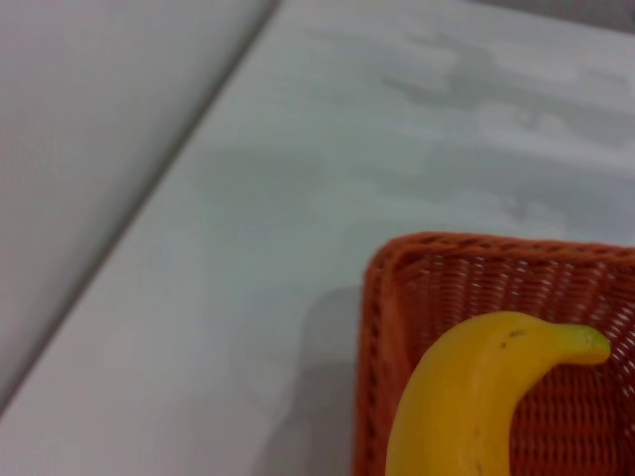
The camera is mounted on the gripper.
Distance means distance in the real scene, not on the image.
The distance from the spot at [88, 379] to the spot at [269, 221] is 17 cm.
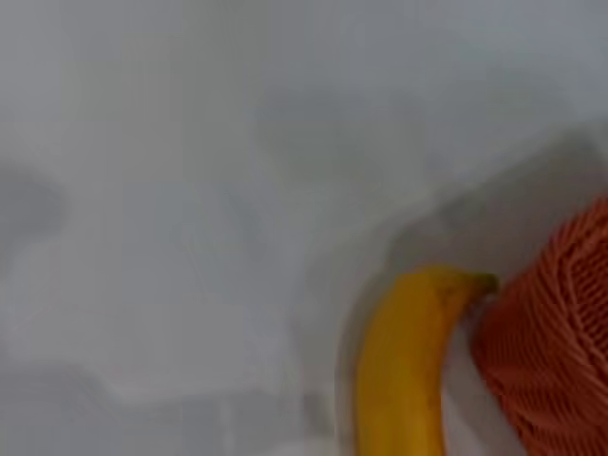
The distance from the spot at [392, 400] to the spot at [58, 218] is 19 cm.
